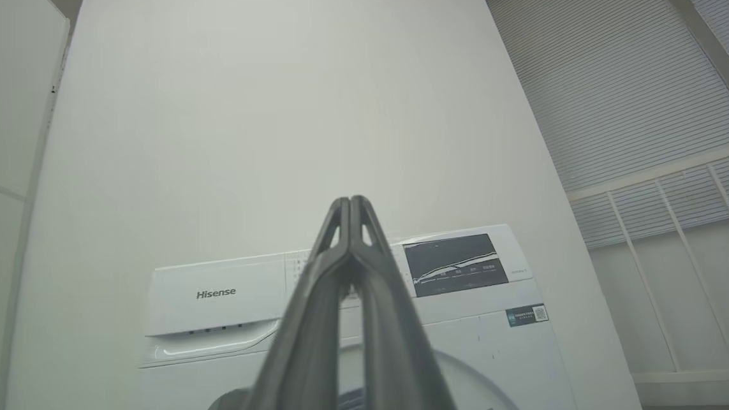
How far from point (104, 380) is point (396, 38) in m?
1.58

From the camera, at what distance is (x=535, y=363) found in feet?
1.59

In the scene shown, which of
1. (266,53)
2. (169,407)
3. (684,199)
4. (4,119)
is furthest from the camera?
(684,199)

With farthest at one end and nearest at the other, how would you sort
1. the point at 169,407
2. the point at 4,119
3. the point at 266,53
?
the point at 266,53 → the point at 4,119 → the point at 169,407

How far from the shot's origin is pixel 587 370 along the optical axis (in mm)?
1097

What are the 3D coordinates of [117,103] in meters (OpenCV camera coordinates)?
(-0.898, -0.367, 1.072)

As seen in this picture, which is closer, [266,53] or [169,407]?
[169,407]

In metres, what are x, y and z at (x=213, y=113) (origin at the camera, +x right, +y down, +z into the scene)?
(-0.561, -0.340, 1.125)

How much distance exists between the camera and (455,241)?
549mm

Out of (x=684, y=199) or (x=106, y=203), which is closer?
(x=106, y=203)

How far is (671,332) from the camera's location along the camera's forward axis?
1506 millimetres

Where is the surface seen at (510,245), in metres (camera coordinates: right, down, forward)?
(0.251, 0.070, 0.552)

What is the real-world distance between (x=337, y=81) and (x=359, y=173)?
0.41 m

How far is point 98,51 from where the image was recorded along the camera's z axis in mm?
1090

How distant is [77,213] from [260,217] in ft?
1.88

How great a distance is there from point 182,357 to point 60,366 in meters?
0.79

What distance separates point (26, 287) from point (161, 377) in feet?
2.88

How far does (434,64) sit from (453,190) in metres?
0.55

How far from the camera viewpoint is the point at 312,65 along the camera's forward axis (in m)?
1.24

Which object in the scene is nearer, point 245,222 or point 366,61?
point 245,222

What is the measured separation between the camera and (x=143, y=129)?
1.06 metres

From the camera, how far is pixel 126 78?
110.1 centimetres

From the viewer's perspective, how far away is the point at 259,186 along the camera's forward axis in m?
1.08
